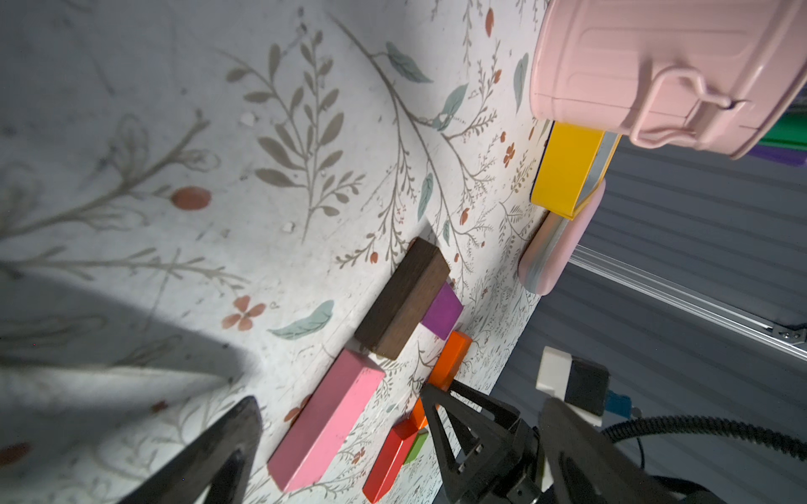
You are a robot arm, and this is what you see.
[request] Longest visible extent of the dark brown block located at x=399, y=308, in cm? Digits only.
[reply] 5.8
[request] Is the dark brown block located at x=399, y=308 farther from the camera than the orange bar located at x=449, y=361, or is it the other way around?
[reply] orange bar
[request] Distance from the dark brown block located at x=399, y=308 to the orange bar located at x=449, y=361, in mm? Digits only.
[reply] 142
